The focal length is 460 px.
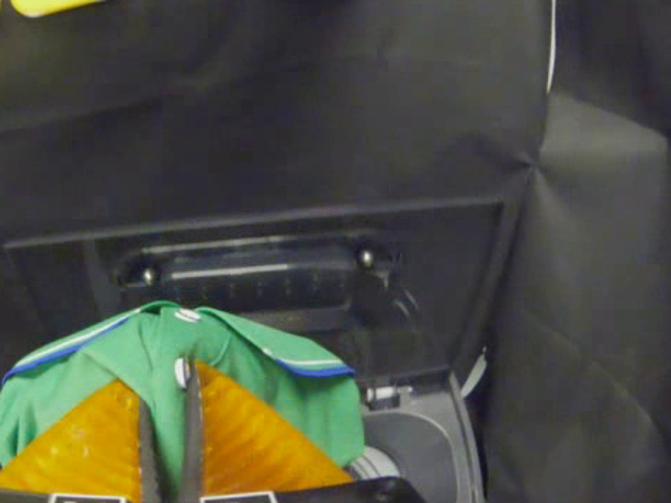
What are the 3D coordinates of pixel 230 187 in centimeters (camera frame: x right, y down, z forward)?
(-16.3, -11.6, 69.5)

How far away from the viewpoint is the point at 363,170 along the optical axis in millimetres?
724

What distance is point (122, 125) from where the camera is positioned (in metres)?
0.562

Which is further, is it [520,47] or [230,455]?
[520,47]

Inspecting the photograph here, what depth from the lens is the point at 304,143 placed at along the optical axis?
0.676m

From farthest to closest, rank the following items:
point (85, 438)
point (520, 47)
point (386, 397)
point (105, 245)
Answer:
1. point (520, 47)
2. point (386, 397)
3. point (105, 245)
4. point (85, 438)

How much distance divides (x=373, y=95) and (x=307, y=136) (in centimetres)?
12.5

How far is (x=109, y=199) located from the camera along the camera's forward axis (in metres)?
0.643

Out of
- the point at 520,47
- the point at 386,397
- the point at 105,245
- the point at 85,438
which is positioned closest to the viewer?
the point at 85,438

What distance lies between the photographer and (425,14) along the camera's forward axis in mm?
553

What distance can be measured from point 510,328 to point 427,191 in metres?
0.335

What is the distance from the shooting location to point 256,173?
690 millimetres

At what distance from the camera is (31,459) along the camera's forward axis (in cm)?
7.6

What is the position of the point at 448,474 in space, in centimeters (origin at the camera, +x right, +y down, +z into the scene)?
(13.1, 24.3, 37.9)

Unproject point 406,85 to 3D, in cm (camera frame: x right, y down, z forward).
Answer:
(11.9, -26.9, 62.9)

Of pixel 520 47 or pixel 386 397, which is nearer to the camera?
pixel 386 397

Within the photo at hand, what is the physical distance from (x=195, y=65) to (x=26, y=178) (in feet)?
1.094

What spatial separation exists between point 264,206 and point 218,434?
659 mm

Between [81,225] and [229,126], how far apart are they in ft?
1.032

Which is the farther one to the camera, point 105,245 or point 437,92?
point 437,92

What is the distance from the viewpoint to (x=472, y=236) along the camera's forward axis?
0.342 m

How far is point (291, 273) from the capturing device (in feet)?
0.993

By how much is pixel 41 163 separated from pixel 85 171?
0.232 feet
